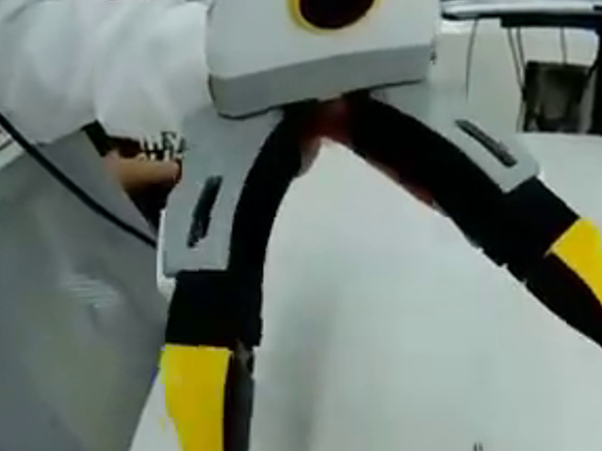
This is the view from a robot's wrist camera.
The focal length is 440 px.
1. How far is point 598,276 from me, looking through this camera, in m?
0.113 m
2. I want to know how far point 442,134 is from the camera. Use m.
0.146 m
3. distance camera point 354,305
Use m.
0.275 m
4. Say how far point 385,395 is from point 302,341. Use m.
0.068 m
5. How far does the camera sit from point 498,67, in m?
1.320 m
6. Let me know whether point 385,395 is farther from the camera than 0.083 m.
yes
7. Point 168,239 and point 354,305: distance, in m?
0.169 m
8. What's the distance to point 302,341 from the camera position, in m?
0.259 m
